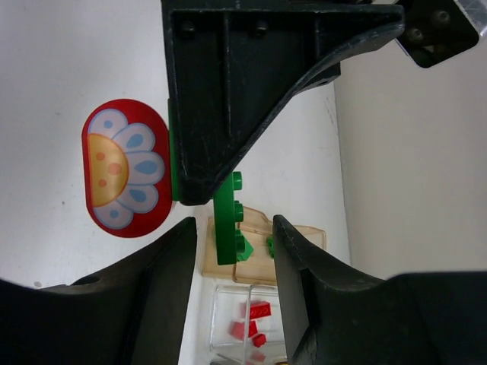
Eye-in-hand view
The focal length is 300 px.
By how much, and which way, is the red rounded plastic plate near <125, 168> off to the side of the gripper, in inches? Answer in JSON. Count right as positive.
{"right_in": -1.9}
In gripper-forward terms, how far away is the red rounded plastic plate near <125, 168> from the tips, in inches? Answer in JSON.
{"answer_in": 0.4}
